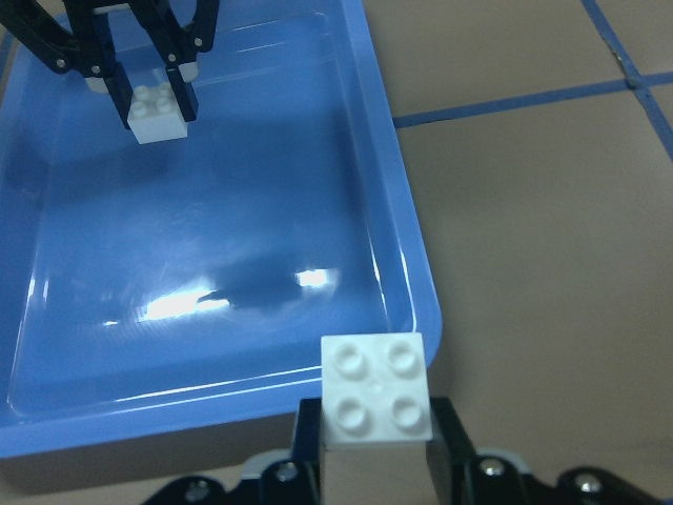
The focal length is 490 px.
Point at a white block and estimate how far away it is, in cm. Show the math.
Location: (374, 379)
Opposite edges: (370, 335), (378, 442)
Span in pixels = sqrt((378 - 370)^2 + (442 - 335)^2) = 107 px
Actual span: about 3.1 cm
Distance = focal length * actual span / span in pixels = 490 * 3.1 / 107 = 14.2 cm
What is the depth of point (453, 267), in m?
0.276
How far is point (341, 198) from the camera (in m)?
0.306
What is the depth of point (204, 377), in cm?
26.4
